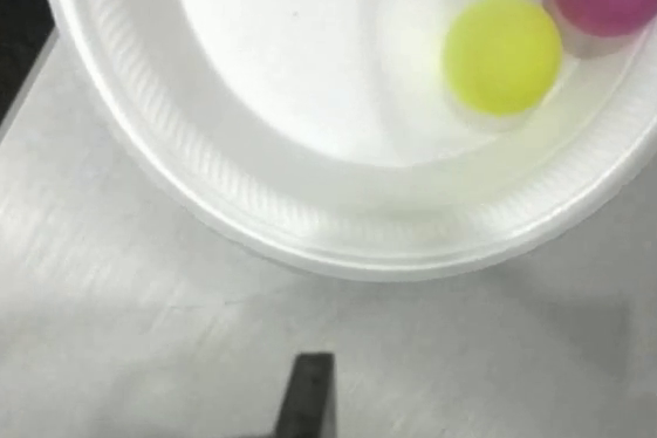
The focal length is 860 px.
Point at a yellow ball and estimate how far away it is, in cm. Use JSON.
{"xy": [505, 48], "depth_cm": 28.2}
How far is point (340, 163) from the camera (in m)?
0.314
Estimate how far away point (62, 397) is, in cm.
32.8
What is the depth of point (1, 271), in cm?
30.5
